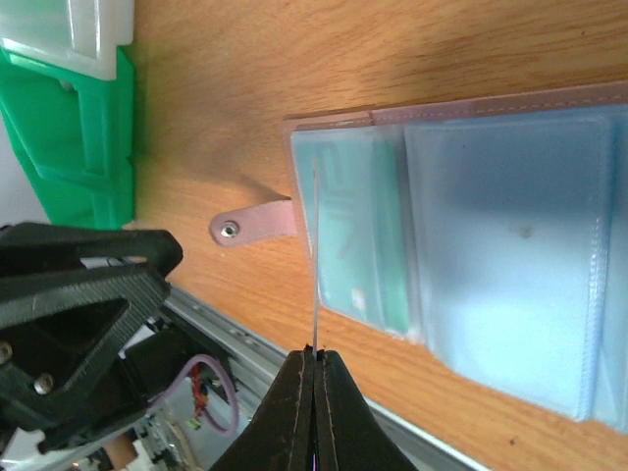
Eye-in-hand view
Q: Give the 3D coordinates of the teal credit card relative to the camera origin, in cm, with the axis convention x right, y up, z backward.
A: (2.4, -2.4, -17.9)
